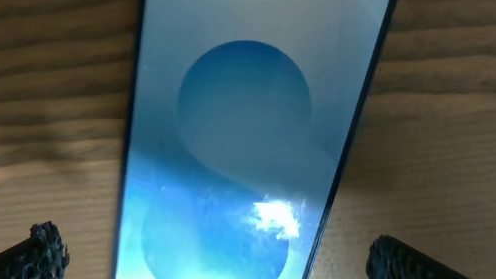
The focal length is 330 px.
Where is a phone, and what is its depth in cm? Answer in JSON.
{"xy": [263, 32], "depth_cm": 10.4}
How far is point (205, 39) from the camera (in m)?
0.10
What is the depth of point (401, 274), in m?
0.08
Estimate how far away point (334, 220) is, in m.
0.13
